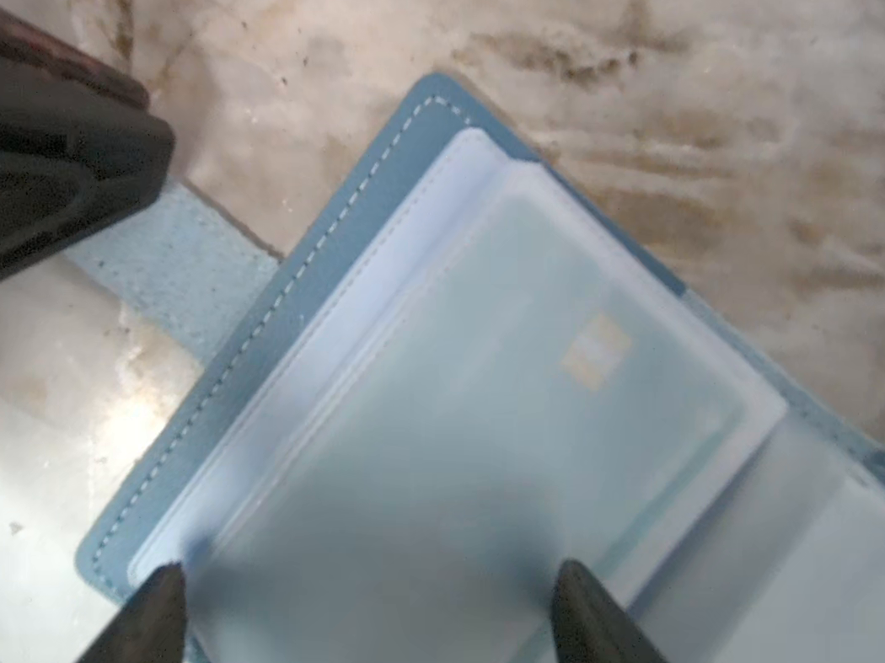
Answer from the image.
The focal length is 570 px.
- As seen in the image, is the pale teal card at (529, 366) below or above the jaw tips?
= Above
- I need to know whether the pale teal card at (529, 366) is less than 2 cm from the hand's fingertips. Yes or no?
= No
